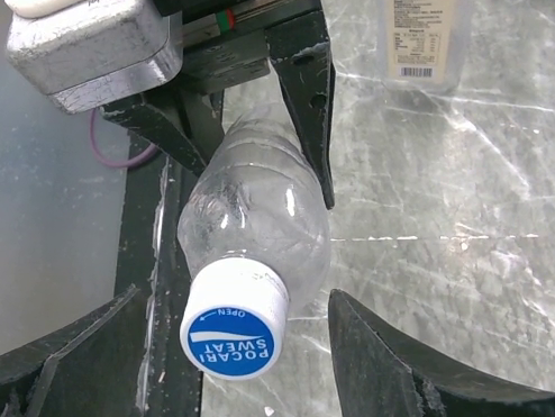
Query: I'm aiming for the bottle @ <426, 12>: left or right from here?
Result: Measured against the claw, the bottle @ <426, 12> lies right.
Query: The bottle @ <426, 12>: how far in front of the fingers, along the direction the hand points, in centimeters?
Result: For the fingertips to be even with the bottle @ <426, 12>, the arm must advance 27.8 centimeters.
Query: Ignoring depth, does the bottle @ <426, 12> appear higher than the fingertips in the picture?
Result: Yes.
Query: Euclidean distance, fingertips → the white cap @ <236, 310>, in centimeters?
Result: The separation between the fingertips and the white cap @ <236, 310> measures 2.8 centimeters.
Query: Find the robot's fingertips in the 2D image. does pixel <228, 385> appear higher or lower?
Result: Pixel <228, 385> is lower in the 2D image.
